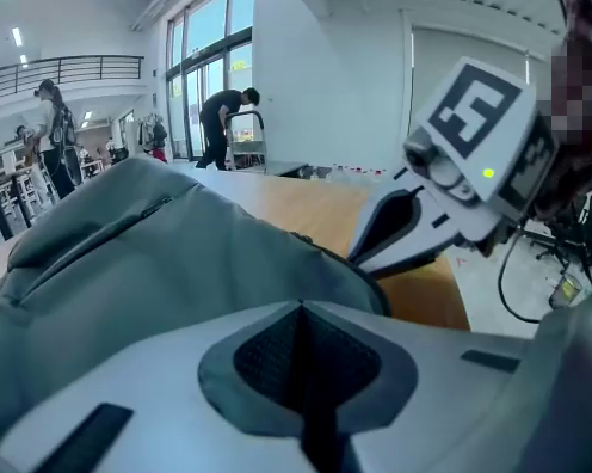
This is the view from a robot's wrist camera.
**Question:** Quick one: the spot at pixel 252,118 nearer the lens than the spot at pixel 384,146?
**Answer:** No.

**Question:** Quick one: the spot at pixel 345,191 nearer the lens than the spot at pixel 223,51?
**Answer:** Yes.

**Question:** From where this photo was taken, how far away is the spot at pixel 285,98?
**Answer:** Approximately 7.4ft.

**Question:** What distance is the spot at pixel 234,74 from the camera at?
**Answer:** Approximately 8.4ft.

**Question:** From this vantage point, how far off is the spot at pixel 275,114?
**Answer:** Approximately 8.0ft.

